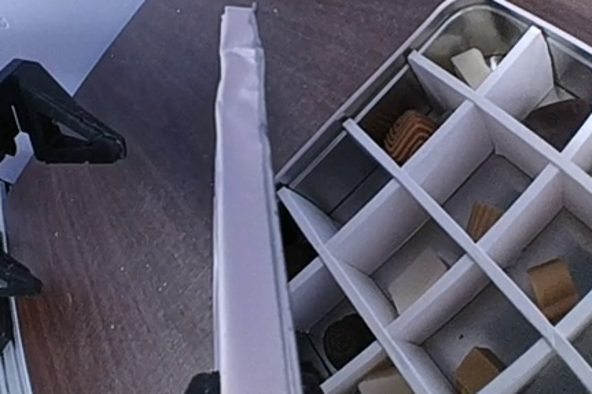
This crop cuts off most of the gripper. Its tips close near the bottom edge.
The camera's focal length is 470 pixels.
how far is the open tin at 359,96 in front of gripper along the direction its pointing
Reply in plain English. The fingertips would draw even with the open tin at 359,96 after a forward move of 14.3 cm.
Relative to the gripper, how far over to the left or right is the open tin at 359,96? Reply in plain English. The sideways correction needed to align the end effector with the open tin at 359,96 is 5.0 cm right.
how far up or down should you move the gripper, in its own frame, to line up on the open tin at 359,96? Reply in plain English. The vertical component of the open tin at 359,96's offset from the gripper axis, in the wrist image, is 2.1 cm up.
